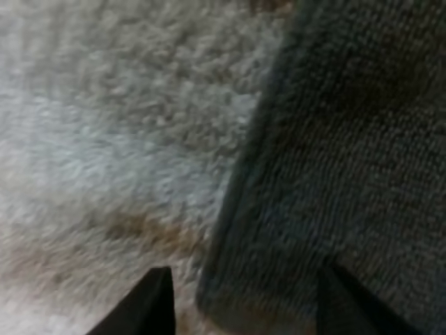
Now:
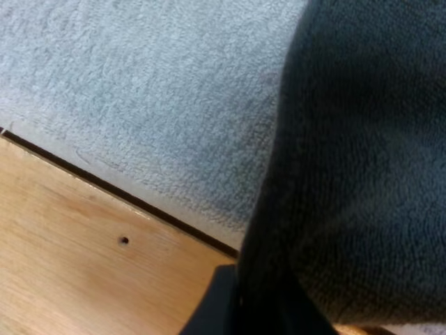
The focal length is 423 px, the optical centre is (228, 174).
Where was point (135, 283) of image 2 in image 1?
out of view
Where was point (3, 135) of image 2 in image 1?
out of view
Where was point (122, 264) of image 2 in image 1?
out of view
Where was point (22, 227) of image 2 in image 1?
out of view
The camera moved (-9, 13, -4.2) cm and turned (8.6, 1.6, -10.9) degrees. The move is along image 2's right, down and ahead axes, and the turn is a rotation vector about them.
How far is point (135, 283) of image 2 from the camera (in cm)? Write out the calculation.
Same point in image 1: out of view, so can't triangulate
Estimated depth ≈ 16.0 cm
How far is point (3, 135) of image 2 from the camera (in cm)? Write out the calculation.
Same point in image 1: out of view, so can't triangulate
Estimated depth ≈ 15.3 cm
